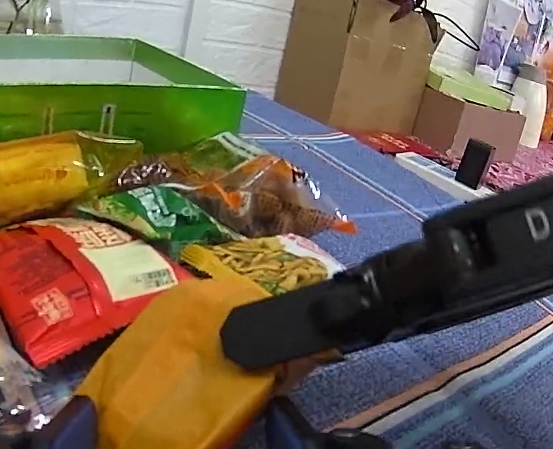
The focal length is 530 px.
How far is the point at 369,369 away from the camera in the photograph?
0.714ft

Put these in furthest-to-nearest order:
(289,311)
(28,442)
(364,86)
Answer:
(364,86), (289,311), (28,442)

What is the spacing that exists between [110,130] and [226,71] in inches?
25.06

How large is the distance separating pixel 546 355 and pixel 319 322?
0.21 meters

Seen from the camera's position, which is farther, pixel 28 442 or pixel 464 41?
pixel 464 41

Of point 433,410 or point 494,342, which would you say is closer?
point 433,410

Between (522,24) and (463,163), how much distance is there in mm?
991

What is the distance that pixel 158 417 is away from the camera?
0.13 meters

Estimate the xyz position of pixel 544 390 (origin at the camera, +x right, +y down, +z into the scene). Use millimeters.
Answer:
(138, 78, 235)

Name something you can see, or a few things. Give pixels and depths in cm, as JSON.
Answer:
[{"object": "yellow roll pack", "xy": [19, 173], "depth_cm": 21.8}, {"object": "red packet", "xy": [69, 284], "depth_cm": 18.2}, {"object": "orange packet", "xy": [176, 377], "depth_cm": 13.0}, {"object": "open green box", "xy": [12, 120], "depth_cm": 25.7}, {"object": "blue checked tablecloth", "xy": [434, 377], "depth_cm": 22.4}, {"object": "green pea packet", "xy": [162, 216], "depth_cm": 24.8}]

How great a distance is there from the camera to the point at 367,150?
0.54 meters

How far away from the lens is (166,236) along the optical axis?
238mm

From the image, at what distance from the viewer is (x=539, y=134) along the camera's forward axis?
1488mm

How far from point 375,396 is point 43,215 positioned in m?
0.17

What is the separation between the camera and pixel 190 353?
0.13 metres

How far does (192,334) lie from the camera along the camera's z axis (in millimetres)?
135

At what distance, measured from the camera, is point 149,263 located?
212 mm

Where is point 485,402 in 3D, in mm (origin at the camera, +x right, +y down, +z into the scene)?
(95, 76, 215)
